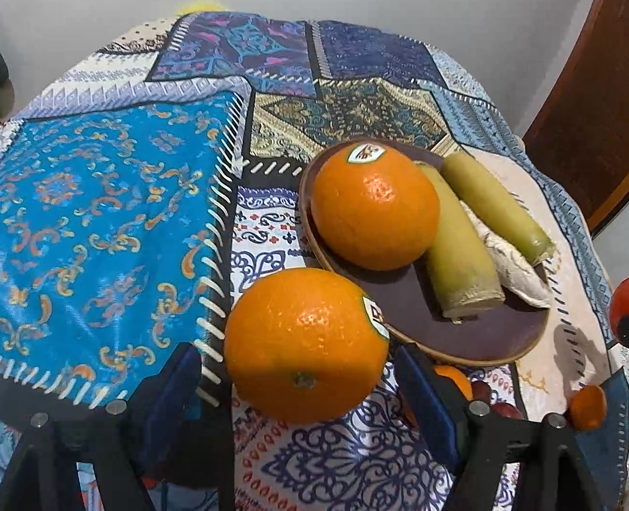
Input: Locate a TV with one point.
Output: This photo doesn't show any TV.
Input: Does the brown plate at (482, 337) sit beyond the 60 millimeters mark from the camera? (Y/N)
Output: Y
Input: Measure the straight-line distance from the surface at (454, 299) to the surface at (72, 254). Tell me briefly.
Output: ~202 millimeters
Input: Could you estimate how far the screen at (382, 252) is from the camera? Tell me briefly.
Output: I can't spot any screen.
